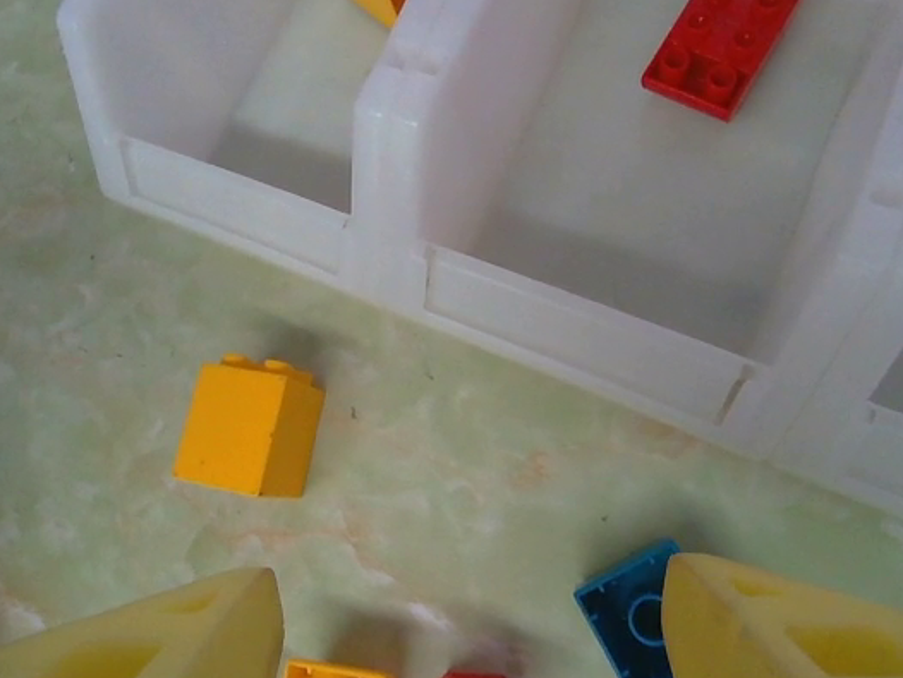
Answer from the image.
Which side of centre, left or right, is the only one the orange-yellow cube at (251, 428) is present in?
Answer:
left
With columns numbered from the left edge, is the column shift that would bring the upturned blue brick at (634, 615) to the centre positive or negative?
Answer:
negative
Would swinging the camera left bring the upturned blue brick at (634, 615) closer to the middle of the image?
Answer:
no
